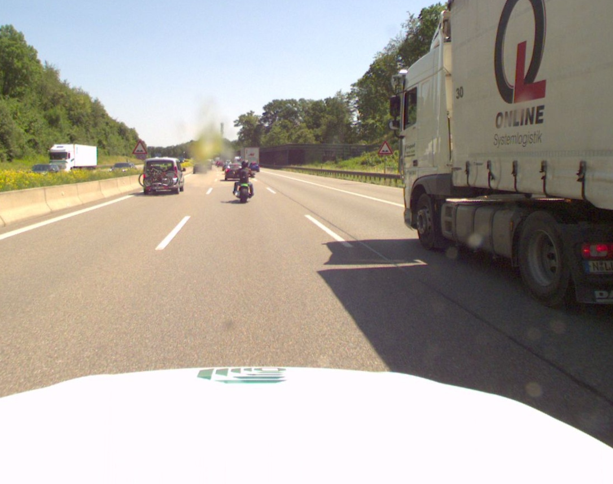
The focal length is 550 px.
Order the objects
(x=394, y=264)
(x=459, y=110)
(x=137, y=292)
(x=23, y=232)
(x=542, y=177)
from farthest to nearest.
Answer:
(x=23, y=232) > (x=394, y=264) > (x=459, y=110) > (x=137, y=292) > (x=542, y=177)

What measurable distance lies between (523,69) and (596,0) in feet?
4.38

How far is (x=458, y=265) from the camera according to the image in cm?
849

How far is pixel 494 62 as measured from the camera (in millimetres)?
6897

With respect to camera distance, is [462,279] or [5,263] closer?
[462,279]

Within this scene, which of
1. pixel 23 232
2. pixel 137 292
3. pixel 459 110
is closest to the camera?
pixel 137 292

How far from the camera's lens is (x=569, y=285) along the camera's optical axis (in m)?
5.96

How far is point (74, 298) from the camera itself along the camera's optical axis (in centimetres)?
615

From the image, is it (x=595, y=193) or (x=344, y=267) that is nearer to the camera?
(x=595, y=193)

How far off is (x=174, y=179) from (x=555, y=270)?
2160cm

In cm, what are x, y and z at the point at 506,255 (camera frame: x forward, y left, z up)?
(714, -237, -11)

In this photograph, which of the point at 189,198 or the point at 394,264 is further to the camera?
the point at 189,198

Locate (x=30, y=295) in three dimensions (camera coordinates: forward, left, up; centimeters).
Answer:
(620, 325, -63)

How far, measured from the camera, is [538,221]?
21.1 feet

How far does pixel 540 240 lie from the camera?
249 inches

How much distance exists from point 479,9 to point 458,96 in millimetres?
1222

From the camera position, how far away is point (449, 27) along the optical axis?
853 cm

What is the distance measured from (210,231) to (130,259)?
372 centimetres

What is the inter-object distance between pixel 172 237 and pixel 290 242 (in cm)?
251

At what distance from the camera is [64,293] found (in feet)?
21.0

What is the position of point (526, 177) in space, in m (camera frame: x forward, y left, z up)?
(6.33, -2.37, 0.73)

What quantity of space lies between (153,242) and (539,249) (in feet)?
22.3

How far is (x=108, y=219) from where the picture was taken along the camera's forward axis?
14.8 m
